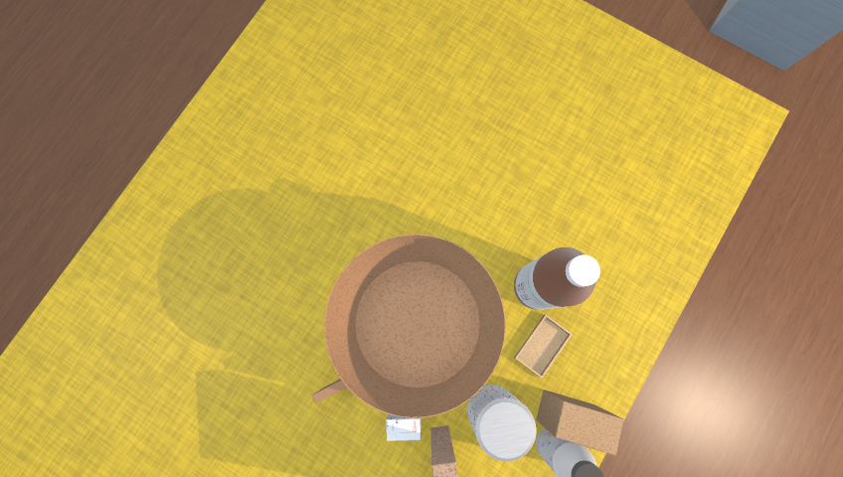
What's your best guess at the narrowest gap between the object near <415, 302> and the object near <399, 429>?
about 0.013 metres
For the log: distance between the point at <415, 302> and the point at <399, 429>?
about 0.168 metres
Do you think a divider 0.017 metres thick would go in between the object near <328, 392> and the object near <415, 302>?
nope
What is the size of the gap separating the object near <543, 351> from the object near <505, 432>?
about 0.040 metres
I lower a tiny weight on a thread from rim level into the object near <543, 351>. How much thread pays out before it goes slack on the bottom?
about 0.010 metres
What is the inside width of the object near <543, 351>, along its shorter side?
about 0.038 metres
